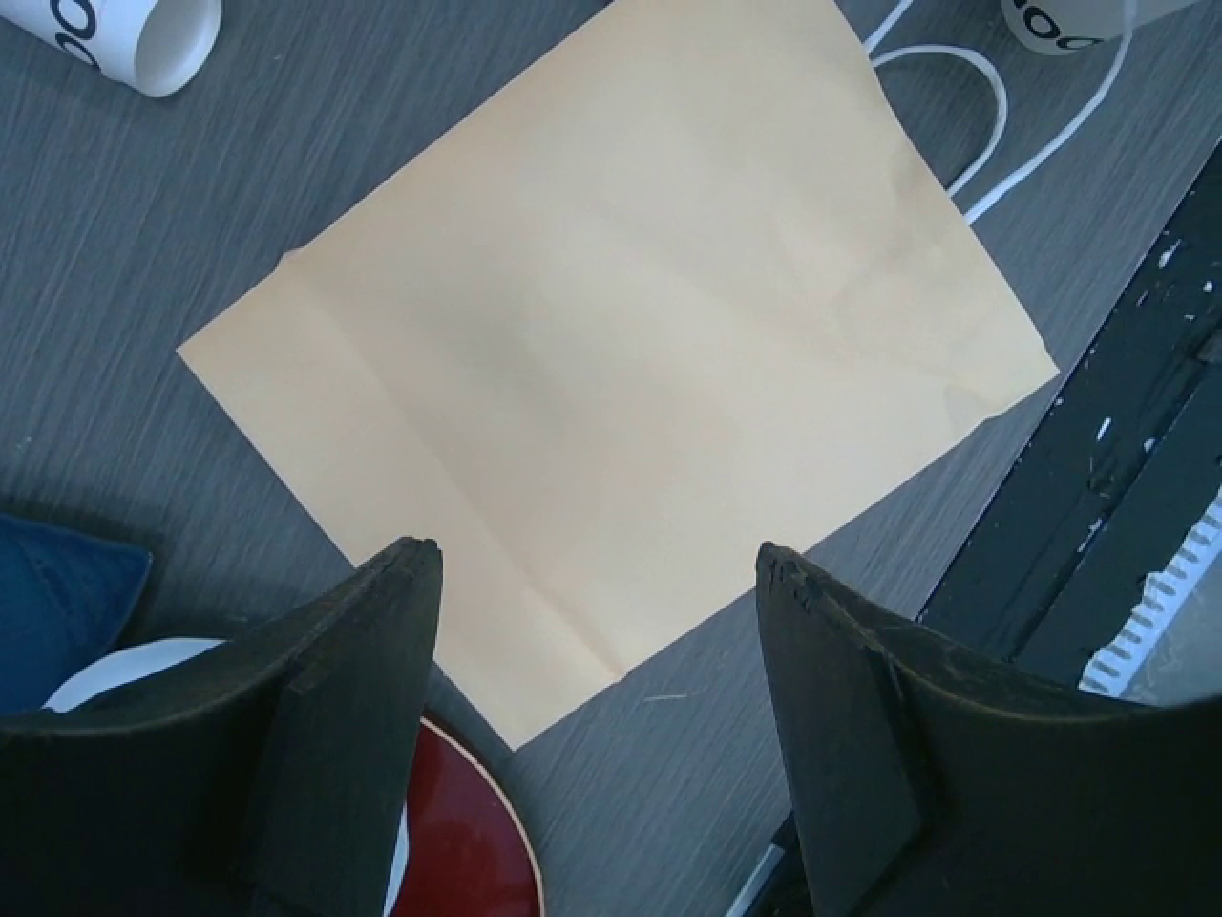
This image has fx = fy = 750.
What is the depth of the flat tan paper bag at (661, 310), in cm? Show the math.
True size: about 26.6 cm
Edge pixels: (333, 542), (908, 137)
Apparent size = sqrt((908 - 333)^2 + (542 - 137)^2) = 703 px
Depth = focal length * true size / apparent size = 750 * 26.6 / 703 = 28.4 cm
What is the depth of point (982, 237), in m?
0.39
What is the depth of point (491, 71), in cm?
37.0
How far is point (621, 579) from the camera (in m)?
0.30
